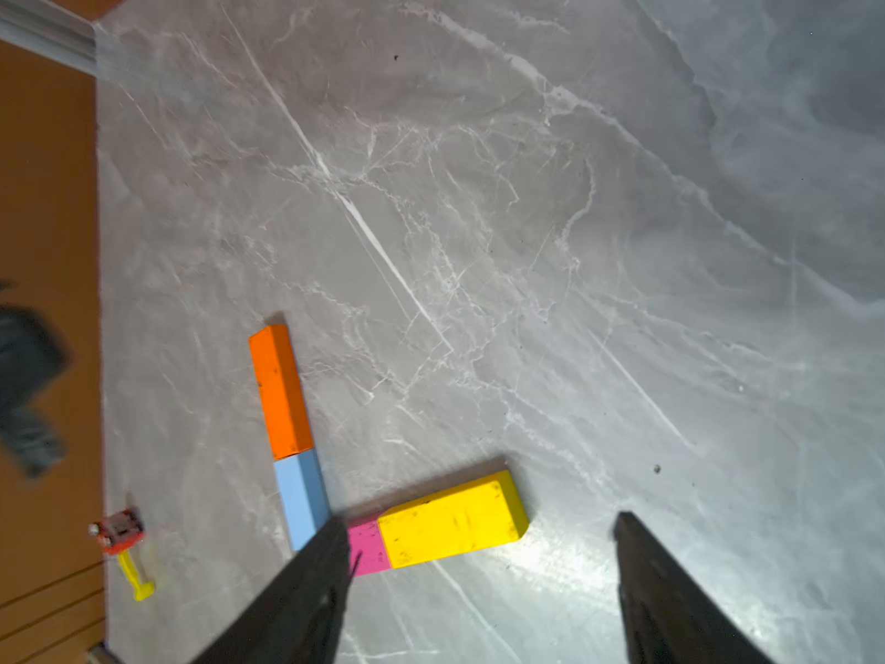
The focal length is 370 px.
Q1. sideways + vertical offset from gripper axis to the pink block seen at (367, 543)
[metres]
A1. Shift 0.074 metres to the left and 0.130 metres down.

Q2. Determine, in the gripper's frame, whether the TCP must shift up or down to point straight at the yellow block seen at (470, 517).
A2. The gripper should go down.

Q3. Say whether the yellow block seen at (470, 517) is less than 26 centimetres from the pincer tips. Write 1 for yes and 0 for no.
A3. 1

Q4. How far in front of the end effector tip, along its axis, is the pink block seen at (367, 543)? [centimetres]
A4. Roughly 8.8 centimetres.

